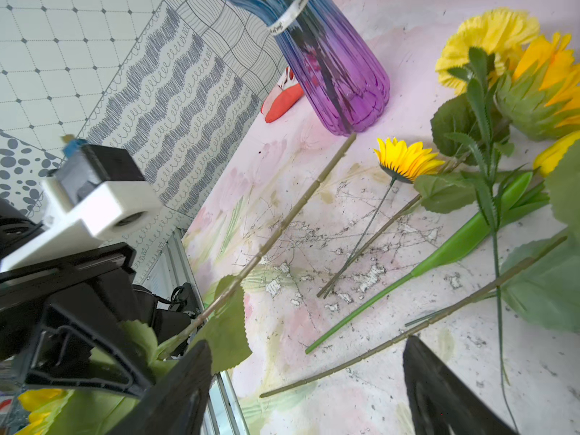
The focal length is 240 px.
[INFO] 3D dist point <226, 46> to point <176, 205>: 0.38 m
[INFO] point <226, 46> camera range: 0.56 m
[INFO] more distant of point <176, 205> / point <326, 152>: point <176, 205>
